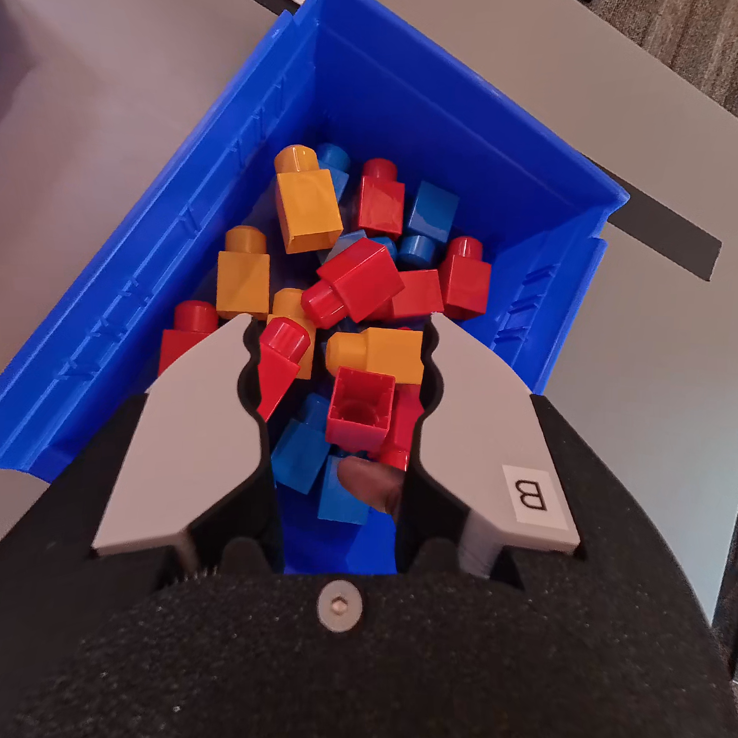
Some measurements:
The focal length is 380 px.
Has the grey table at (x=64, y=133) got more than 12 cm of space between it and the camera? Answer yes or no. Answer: yes
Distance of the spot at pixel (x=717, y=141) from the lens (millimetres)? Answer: The camera is separated from the spot at pixel (x=717, y=141) by 391 mm.
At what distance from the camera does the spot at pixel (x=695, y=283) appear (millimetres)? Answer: From where the picture was taken, the spot at pixel (x=695, y=283) is about 374 mm away.
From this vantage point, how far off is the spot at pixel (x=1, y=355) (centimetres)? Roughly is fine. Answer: In camera coordinates, the spot at pixel (x=1, y=355) has a depth of 22 cm.
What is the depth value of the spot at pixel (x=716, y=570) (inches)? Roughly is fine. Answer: The distance from the camera to the spot at pixel (x=716, y=570) is 14 in.
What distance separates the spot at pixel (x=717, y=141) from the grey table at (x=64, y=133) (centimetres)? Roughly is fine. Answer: The spot at pixel (x=717, y=141) and the grey table at (x=64, y=133) sit about 58 cm from each other.
